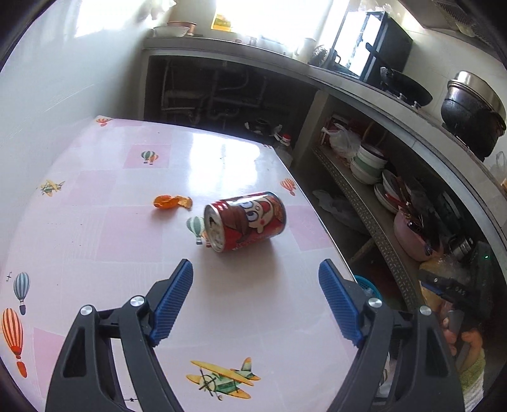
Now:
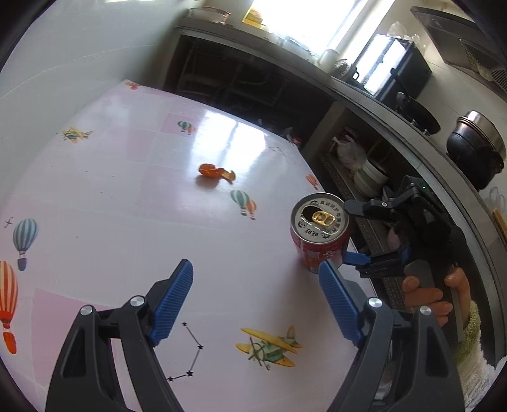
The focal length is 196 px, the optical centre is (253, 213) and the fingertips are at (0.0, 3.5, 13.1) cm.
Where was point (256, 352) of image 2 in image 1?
[207, 383]
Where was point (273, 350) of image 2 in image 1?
[226, 382]
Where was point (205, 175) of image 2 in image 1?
[160, 208]
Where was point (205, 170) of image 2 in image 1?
[158, 203]
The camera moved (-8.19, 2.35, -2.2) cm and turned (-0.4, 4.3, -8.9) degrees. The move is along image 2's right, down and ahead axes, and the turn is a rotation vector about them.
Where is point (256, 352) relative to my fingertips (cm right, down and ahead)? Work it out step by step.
Same point in image 1: (207, 383)
Lens distortion: too large to triangulate
Estimated depth ≈ 15.0 cm
Right of the camera ≈ 0.3 cm
Down from the camera ≈ 13.1 cm
From the fingertips = (right, down, depth) − fingertips = (0.3, 13.1, 15.0) − (0.0, 3.5, 13.1) = (0.3, 9.6, 1.9) cm
Is that point where the fingertips would close? no
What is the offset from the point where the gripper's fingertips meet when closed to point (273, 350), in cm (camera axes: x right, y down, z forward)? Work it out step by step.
Same point in image 1: (226, 382)
Lens distortion: too large to triangulate
Estimated depth ≈ 15.7 cm
Right of the camera ≈ 2.0 cm
Down from the camera ≈ 13.4 cm
From the fingertips = (right, down, depth) − fingertips = (2.0, 13.4, 15.7) − (0.0, 3.5, 13.1) = (2.0, 9.9, 2.6) cm
Is that point where the fingertips would close? no
